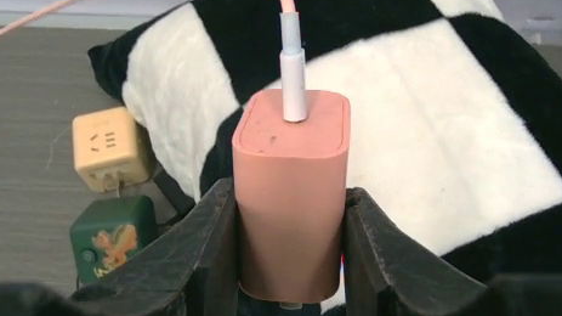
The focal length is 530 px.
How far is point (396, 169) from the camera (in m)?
0.298
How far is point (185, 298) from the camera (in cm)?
7.7
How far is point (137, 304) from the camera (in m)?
0.068
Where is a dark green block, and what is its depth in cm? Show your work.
Position in the image: (112, 231)
Edges: (71, 246), (157, 229)
Apparent size = √((157 - 71)² + (246 - 229)²) = 88 px
Actual size ≈ 6.7 cm
Distance = focal length · actual size / apparent size = 530 · 6.7 / 88 = 40.4 cm
